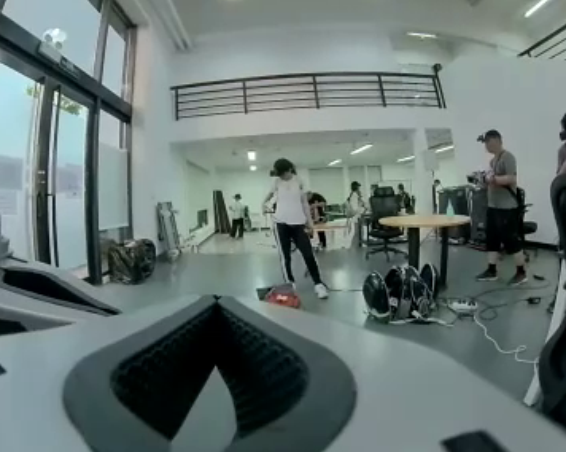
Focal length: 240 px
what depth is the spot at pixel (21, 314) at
The spot at pixel (21, 314) sits about 0.070 m away.

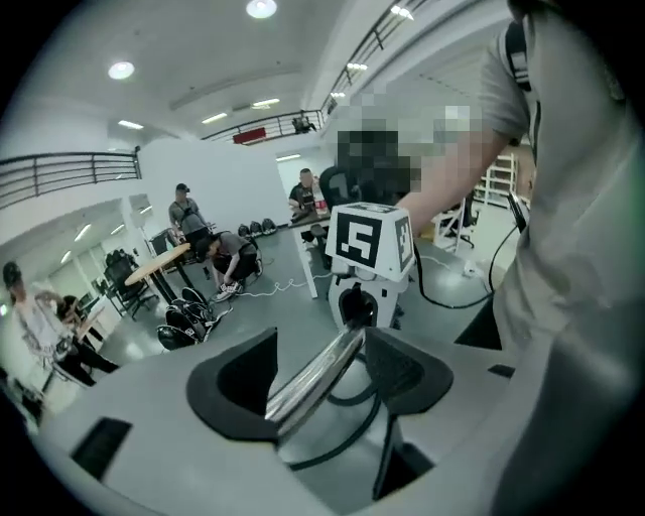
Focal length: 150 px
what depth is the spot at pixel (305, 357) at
The spot at pixel (305, 357) sits about 0.956 m away.

